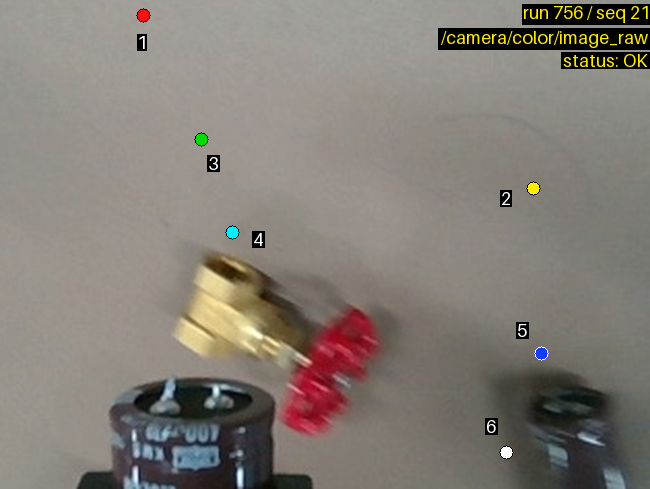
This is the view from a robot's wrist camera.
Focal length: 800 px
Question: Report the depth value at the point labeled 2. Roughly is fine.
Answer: 30 cm.

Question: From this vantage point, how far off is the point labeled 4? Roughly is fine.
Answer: 32 cm.

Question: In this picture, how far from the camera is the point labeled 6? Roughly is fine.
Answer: 33 cm.

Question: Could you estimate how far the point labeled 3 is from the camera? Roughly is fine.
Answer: 31 cm.

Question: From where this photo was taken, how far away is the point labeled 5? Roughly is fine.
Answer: 31 cm.

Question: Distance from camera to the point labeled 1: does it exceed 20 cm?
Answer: Yes.

